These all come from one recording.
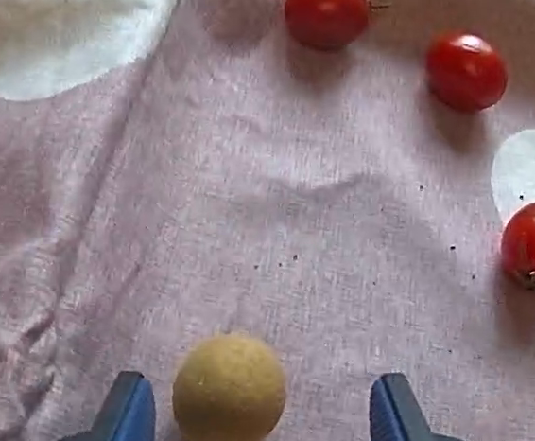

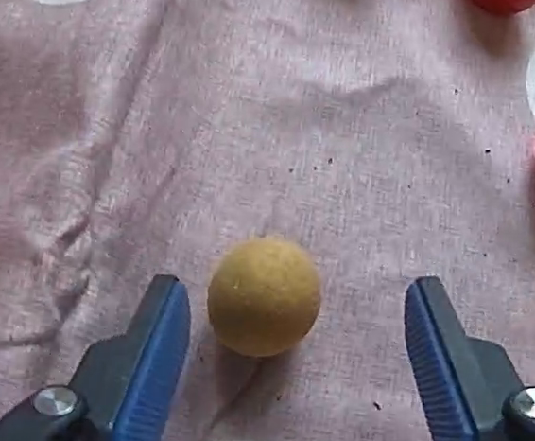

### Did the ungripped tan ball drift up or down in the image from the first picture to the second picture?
up

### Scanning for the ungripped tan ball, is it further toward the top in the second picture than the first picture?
yes

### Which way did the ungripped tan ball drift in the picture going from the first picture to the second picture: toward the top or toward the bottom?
toward the top

